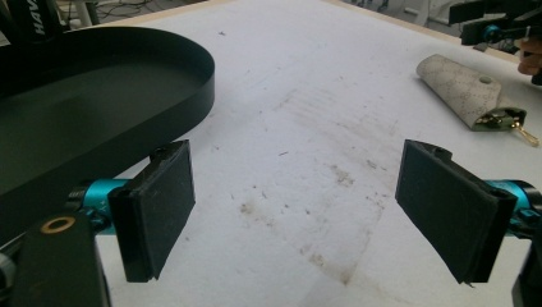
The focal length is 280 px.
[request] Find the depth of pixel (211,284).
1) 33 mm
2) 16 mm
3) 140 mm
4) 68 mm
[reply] 3
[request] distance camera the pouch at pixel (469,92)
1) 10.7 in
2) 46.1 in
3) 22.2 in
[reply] 1
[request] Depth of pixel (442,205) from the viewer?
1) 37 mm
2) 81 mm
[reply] 2
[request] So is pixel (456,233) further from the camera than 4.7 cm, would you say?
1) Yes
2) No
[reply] 1
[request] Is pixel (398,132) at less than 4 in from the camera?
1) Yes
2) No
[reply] 2
